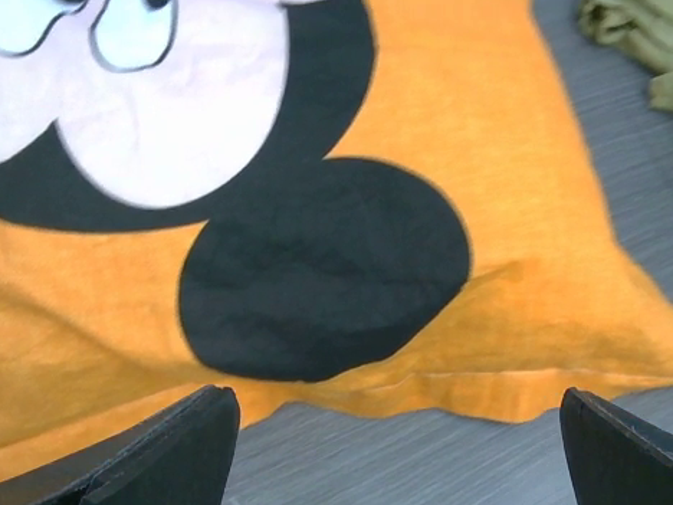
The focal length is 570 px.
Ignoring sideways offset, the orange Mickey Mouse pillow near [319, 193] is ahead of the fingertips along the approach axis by 17.0 cm.
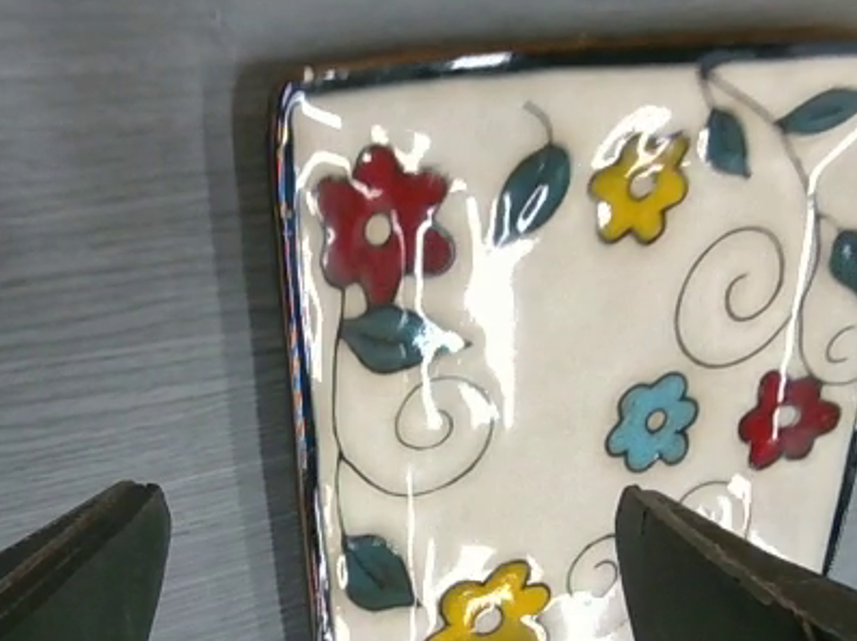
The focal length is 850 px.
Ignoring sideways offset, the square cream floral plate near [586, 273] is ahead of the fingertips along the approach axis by 10.0 cm.
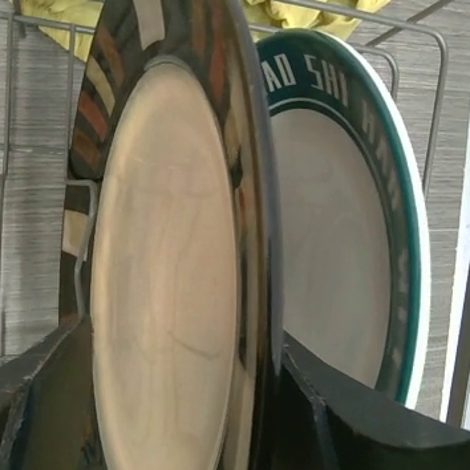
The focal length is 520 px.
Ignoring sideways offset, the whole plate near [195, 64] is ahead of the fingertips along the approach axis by 4.1 cm.
